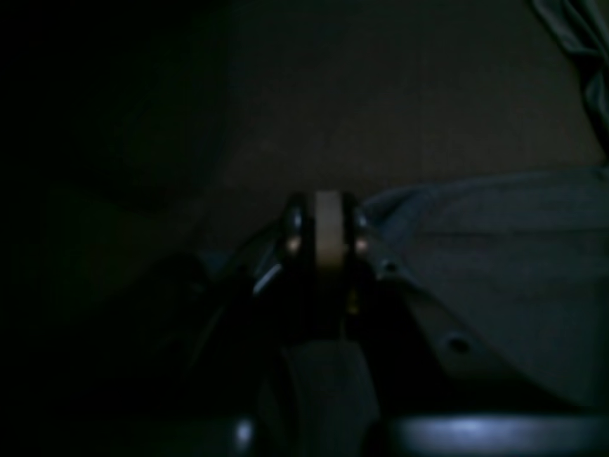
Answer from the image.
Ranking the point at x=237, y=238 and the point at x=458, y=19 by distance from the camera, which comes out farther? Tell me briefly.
That's the point at x=458, y=19.
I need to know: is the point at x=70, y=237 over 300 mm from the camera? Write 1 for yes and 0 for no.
0
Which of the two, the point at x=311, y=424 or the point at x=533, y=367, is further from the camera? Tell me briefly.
The point at x=533, y=367, by depth.
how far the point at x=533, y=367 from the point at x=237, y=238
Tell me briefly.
Roughly 272 mm.
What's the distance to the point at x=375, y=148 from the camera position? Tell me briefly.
Close to 243 mm.
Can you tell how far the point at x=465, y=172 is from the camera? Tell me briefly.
Its depth is about 272 mm.
